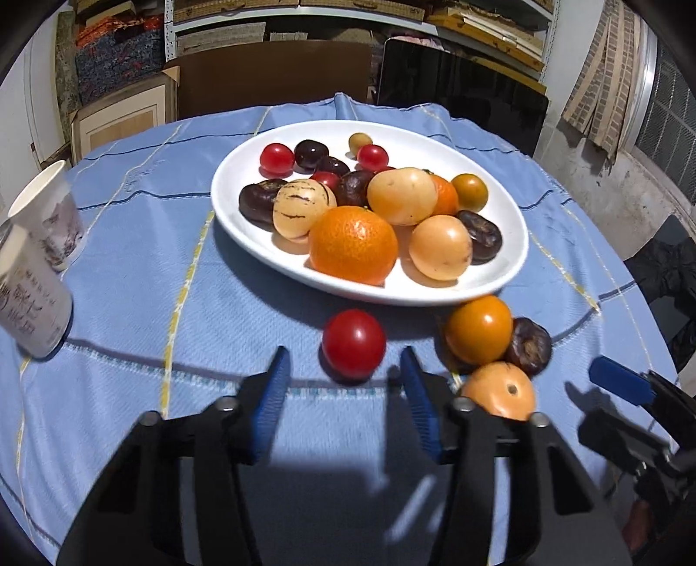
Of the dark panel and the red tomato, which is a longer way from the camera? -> the dark panel
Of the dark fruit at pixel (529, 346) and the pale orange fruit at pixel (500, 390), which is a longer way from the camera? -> the dark fruit
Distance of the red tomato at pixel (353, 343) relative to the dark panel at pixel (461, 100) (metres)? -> 2.426 metres
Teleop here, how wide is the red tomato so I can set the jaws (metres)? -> 0.030 metres
